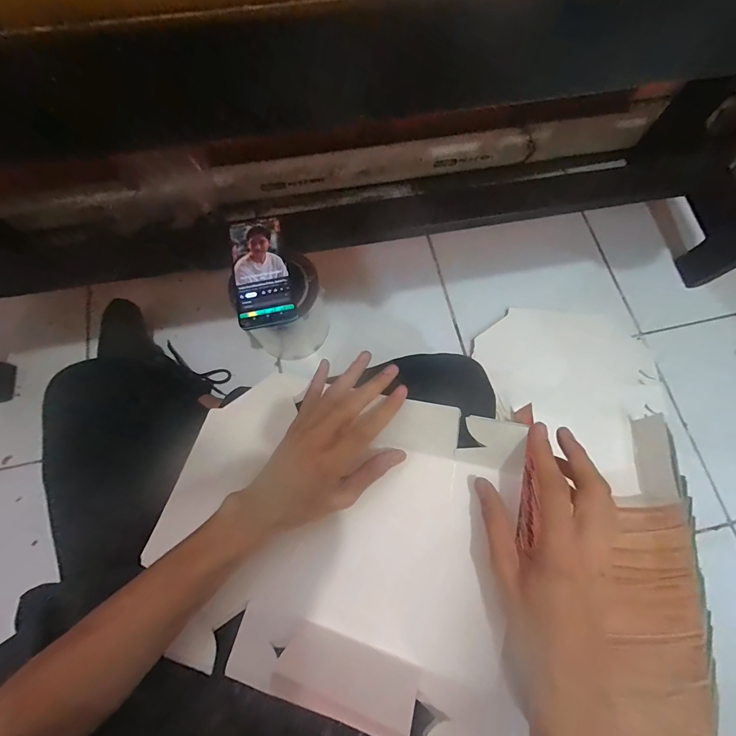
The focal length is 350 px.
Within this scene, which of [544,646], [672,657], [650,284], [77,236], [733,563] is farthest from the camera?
[650,284]

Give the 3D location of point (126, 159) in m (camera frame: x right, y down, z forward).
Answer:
(-0.362, -0.312, 0.521)

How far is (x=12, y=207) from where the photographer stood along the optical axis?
469 millimetres

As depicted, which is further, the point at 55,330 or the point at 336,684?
the point at 55,330

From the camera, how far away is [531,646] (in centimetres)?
23.6

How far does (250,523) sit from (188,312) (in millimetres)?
423

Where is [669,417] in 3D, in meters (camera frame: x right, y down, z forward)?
(0.448, 0.074, 0.518)

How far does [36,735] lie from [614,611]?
56.4cm

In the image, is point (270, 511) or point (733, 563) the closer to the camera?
point (270, 511)

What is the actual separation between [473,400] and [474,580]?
0.20 meters

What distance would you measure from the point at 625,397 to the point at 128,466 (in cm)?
69.4

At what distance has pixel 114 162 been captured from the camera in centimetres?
52.3

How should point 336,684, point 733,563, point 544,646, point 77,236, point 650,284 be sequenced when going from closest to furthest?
point 544,646 < point 336,684 < point 733,563 < point 77,236 < point 650,284

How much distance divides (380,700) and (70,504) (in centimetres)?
36.9

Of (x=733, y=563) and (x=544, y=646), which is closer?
(x=544, y=646)

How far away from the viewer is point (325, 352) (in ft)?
1.86

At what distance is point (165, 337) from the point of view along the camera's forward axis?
56.7cm

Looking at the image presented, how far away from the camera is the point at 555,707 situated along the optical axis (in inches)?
8.63

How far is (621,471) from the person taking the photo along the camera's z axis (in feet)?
1.61

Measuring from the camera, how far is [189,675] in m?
0.31

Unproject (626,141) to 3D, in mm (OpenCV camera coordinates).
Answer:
(490, -429, 659)

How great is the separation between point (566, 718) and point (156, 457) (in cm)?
45.7

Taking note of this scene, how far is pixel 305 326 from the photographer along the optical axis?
55.3 centimetres
